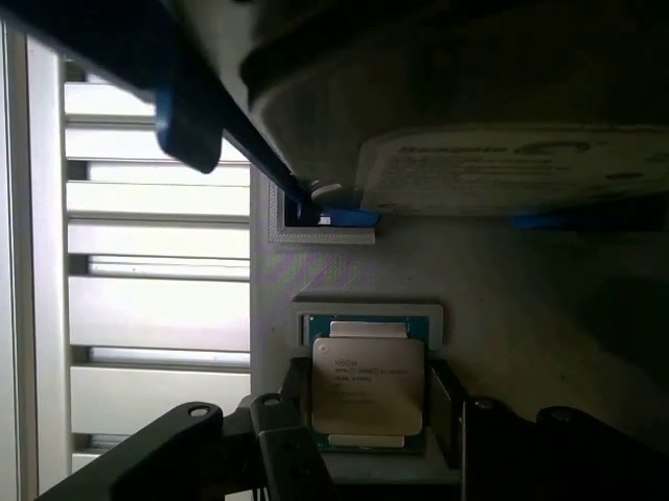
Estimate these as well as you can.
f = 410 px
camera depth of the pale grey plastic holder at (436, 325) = 6.1in.
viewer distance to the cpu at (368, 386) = 5.7in.
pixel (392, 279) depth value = 6.5in.
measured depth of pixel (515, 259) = 6.4in.
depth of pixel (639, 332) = 6.4in.
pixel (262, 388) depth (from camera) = 6.7in.
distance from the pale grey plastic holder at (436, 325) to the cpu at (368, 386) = 1.3in.
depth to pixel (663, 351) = 6.4in.
